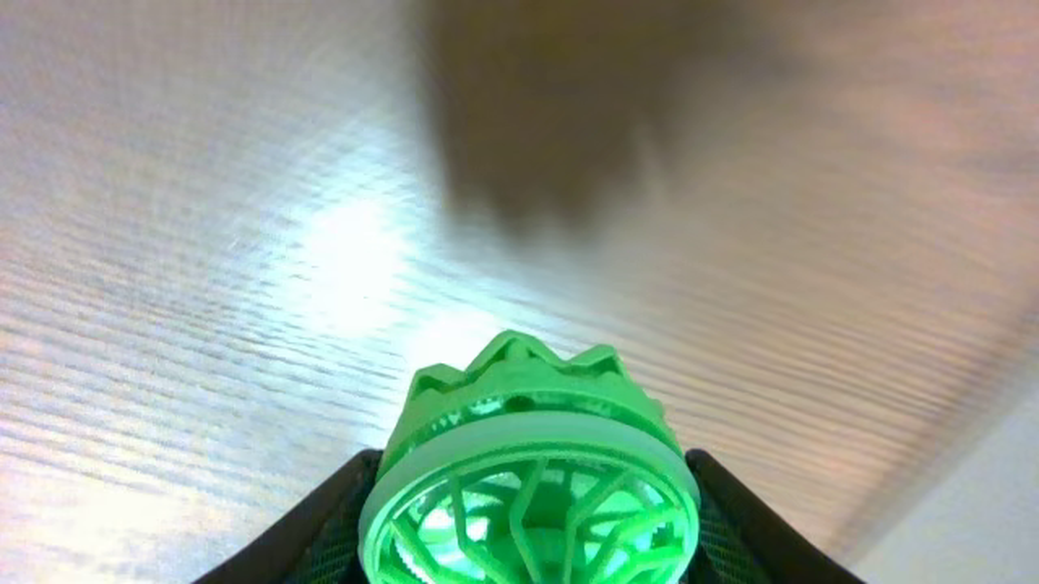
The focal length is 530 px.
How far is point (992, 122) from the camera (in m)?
0.14
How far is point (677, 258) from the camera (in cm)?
15.0
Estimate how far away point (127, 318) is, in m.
0.15
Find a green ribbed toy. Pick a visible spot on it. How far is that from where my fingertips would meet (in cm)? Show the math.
Where the fingertips would meet: pixel (517, 479), depth ≈ 9.5 cm
Green ribbed toy: pixel (536, 489), depth ≈ 7.0 cm
Ahead = object depth - fingertip depth = 7.0 - 9.5 = -2.5 cm
Right of the fingertips ≈ 0.3 cm
Down from the fingertips ≈ -0.7 cm
Total distance = sqrt(ahead^2 + right^2 + down^2) = sqrt((-2.5)^2 + 0.3^2 + (-0.7)^2) = 2.6 cm
